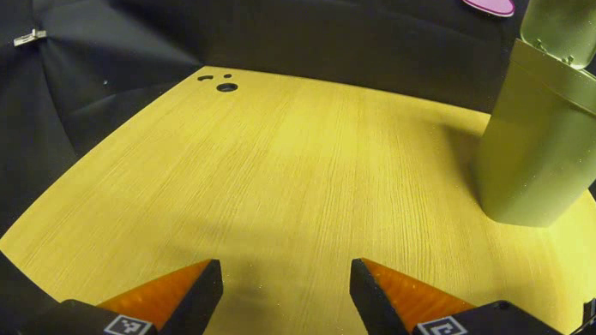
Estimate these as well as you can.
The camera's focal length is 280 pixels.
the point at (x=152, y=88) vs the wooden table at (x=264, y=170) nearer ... the wooden table at (x=264, y=170)
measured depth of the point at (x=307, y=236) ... 33.1 cm
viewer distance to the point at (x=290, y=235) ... 32.9 cm
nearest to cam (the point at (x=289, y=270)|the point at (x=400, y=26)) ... the point at (x=289, y=270)
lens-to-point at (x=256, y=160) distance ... 43.8 cm
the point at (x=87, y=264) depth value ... 24.0 cm
